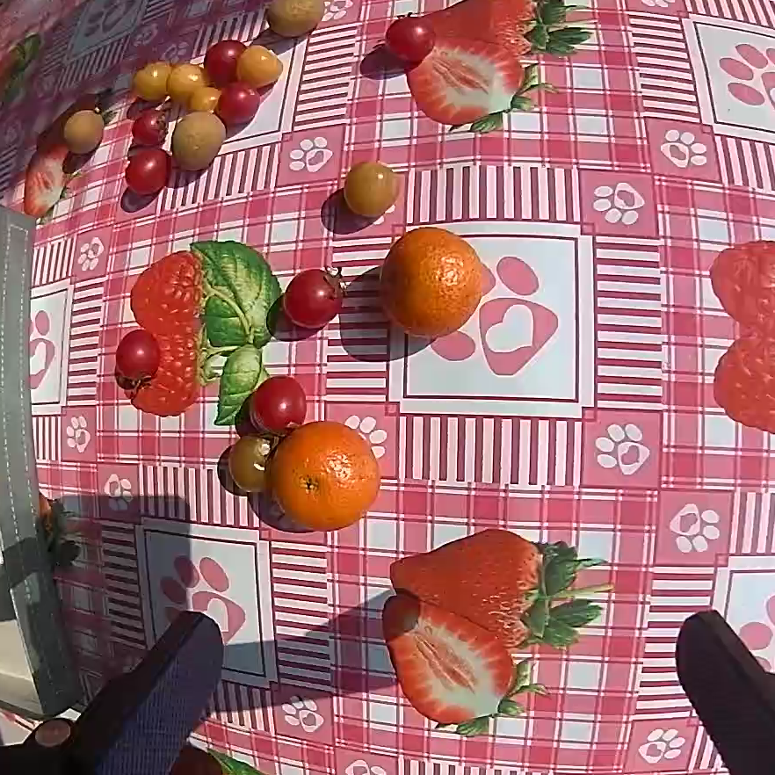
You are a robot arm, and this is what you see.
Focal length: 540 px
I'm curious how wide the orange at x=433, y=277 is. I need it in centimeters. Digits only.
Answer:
3.5
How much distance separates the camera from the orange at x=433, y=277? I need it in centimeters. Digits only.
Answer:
16.3
